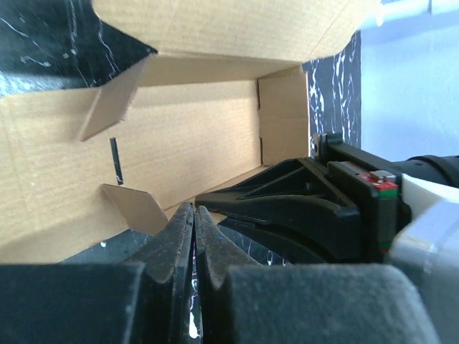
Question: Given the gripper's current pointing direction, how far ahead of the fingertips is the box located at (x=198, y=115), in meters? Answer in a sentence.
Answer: Along the gripper's pointing direction, the box located at (x=198, y=115) lies ahead of the fingertips by 0.114 meters.

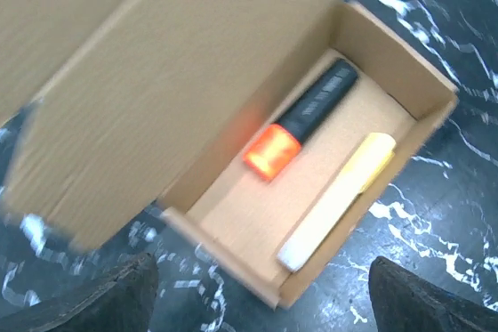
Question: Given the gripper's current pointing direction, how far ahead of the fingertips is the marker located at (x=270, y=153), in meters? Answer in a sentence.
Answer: Along the gripper's pointing direction, the marker located at (x=270, y=153) lies ahead of the fingertips by 0.127 meters.

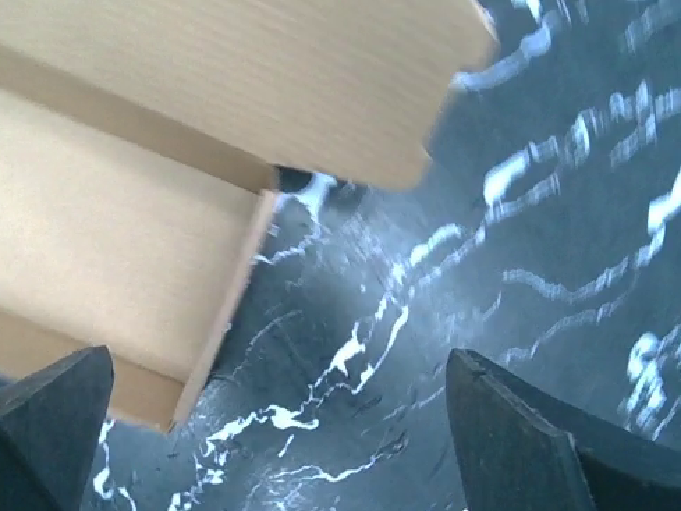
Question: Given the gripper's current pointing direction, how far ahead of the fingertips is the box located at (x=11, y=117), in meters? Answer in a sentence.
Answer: Along the gripper's pointing direction, the box located at (x=11, y=117) lies ahead of the fingertips by 0.137 meters.

